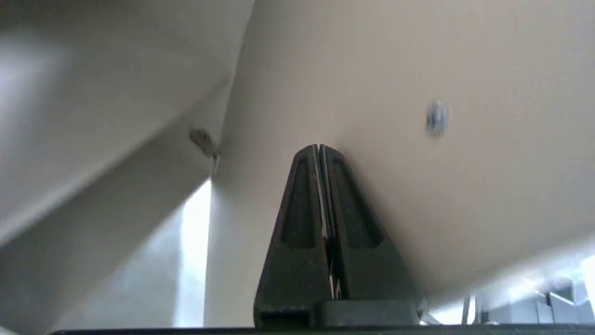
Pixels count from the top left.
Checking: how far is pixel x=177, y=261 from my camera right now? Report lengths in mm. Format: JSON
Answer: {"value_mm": 631}
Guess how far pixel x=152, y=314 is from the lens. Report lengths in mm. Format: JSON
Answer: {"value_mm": 564}
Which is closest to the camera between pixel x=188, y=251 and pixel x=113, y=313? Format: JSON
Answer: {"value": "pixel x=113, y=313"}
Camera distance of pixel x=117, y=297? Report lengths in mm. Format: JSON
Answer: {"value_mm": 556}
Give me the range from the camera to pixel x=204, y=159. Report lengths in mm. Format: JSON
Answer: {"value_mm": 584}
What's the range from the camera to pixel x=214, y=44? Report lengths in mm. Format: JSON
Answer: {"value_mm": 435}
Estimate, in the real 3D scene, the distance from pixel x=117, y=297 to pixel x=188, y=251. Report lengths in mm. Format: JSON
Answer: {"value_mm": 149}
